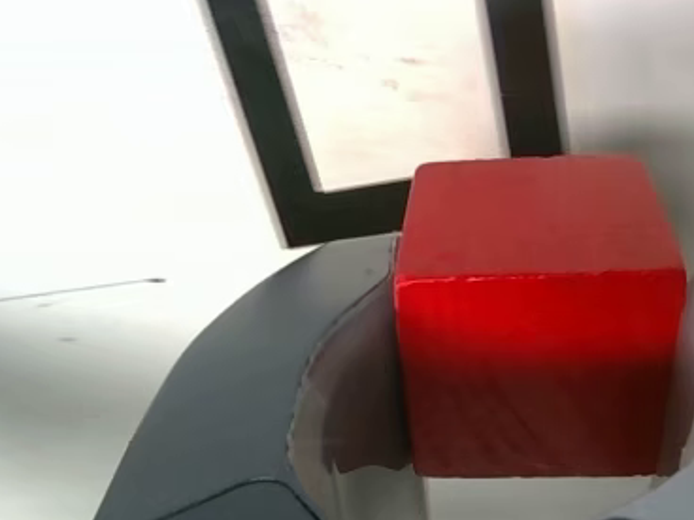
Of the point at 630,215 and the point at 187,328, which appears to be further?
the point at 187,328

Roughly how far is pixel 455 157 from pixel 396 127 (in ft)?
0.066

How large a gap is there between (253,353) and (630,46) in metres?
0.158

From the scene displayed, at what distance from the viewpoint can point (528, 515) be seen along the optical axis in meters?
0.287

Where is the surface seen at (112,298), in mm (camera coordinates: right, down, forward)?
(-87, 15, 284)

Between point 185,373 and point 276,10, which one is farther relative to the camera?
point 276,10

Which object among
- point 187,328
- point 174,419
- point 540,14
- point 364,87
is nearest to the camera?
point 174,419

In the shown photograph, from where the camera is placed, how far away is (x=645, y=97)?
0.208 meters

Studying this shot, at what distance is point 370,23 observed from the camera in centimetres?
21.6

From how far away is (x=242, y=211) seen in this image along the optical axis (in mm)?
254

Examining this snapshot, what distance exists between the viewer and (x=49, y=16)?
0.236m

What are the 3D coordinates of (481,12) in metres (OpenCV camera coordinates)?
(0.038, -0.069, 0.208)

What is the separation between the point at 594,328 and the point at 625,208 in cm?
2.3

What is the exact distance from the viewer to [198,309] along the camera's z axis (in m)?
0.278

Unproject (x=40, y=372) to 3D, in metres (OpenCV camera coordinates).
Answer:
(-0.125, 0.046, 0.309)

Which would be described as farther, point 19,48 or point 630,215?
point 19,48

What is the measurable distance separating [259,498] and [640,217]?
0.223 ft

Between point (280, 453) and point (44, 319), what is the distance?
24.4cm

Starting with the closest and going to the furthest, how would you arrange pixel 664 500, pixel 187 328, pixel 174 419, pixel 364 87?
1. pixel 664 500
2. pixel 174 419
3. pixel 364 87
4. pixel 187 328

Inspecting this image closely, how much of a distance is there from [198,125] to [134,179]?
0.107ft

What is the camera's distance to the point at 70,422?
0.321 meters

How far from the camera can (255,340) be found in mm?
97

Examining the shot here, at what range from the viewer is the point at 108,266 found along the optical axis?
27.7cm
